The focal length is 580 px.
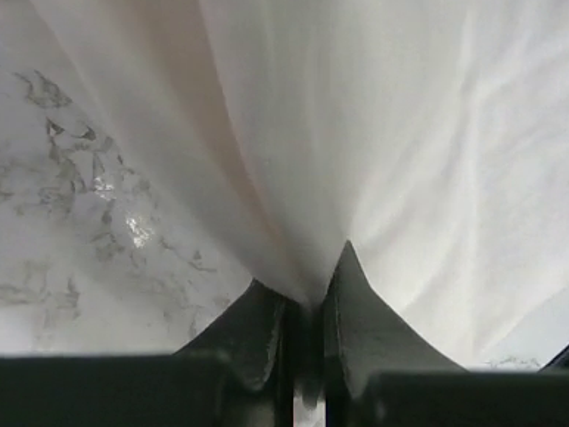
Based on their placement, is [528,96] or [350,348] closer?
[350,348]

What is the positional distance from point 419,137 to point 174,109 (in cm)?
9.2

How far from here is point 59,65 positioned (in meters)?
0.15

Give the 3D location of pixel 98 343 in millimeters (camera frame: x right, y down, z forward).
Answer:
(-61, 43, 198)

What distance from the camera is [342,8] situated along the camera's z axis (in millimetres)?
174

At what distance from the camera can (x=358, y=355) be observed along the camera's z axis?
7.7 centimetres

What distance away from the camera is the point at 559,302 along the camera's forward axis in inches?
11.54

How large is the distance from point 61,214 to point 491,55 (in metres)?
0.16

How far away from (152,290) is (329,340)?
0.402 feet

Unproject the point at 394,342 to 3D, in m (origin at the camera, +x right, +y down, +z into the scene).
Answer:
(0.016, 0.018, 0.083)

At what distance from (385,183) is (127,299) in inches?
3.80

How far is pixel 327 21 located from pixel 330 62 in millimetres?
13

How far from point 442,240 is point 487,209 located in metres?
0.03

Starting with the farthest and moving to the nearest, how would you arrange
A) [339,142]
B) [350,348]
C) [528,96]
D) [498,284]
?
[498,284]
[528,96]
[339,142]
[350,348]

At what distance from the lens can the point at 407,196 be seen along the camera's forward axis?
215mm

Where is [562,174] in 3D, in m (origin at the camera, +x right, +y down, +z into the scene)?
(0.124, -0.017, 0.249)

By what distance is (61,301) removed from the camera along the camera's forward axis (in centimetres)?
18.6

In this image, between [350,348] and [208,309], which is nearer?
[350,348]

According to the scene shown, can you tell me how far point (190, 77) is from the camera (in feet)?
0.53

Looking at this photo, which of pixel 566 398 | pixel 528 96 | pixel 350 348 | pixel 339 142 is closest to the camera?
pixel 566 398

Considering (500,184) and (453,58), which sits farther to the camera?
(500,184)

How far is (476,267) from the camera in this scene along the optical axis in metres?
0.25

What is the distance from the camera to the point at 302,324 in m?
0.09
